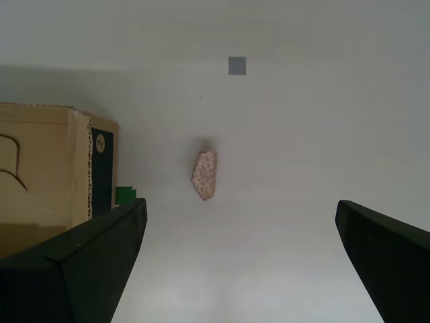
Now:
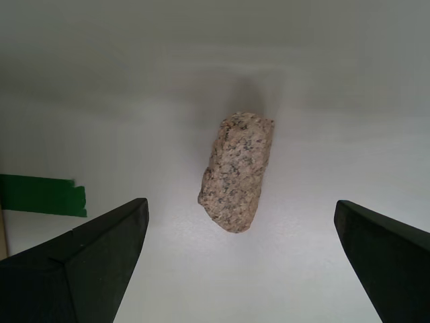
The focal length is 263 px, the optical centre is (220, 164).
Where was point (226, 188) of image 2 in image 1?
[200, 175]
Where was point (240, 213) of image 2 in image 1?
[207, 188]
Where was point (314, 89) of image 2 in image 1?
[232, 141]
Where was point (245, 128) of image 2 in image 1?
[206, 152]
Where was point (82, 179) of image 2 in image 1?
[135, 186]
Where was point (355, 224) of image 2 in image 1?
on the gripper
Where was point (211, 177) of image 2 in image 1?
[195, 170]
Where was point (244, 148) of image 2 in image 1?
[206, 160]
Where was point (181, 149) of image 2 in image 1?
[181, 168]
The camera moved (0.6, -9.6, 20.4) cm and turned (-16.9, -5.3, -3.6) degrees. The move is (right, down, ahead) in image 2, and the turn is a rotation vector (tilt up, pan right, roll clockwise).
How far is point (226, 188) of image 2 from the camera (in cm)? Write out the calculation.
In image 1: (200, 175)
Lens distortion: small
Without the rotation = (200, 175) rotated by (16.9, 5.3, 3.6) degrees = (226, 95)
Shift in y = 95 - 188 = -93 px
Pixels from centre = 95 - 164 = -69 px
Depth = (focal length * move down - pixels from centre * move ahead) / shift = (263 * (-9.6) - (-69) * 20.4) / (-93) = (-2524.8 - (-1407.6)) / (-93) = -1117.2 / (-93) = 12.0 cm
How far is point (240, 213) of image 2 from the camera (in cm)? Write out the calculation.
In image 1: (207, 188)
Lens distortion: small
Without the rotation = (207, 188) rotated by (16.9, 5.3, 3.6) degrees = (232, 109)
Shift in y = 109 - 213 = -104 px
Pixels from centre = 109 - 164 = -55 px
Depth = (focal length * move down - pixels from centre * move ahead) / shift = (263 * (-9.6) - (-55) * 20.4) / (-104) = (-2524.8 - (-1122)) / (-104) = -1402.8 / (-104) = 13.5 cm
